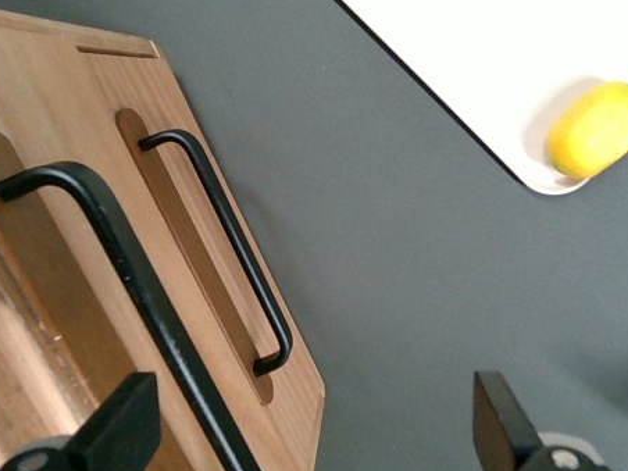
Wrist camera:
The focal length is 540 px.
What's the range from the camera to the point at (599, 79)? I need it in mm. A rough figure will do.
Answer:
It's roughly 401 mm from the lens.
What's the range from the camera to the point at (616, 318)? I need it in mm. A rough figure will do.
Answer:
It's roughly 461 mm from the lens.
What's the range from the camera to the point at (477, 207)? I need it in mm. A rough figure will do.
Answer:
It's roughly 446 mm from the lens.
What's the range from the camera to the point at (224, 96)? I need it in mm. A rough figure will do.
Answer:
It's roughly 442 mm from the lens.
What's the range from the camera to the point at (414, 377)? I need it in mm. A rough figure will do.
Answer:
It's roughly 500 mm from the lens.
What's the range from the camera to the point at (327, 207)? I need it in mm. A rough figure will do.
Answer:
It's roughly 462 mm from the lens.
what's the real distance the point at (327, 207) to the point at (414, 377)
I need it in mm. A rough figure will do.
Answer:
That's roughly 180 mm.
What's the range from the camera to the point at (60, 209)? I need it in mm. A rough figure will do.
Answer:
About 211 mm.
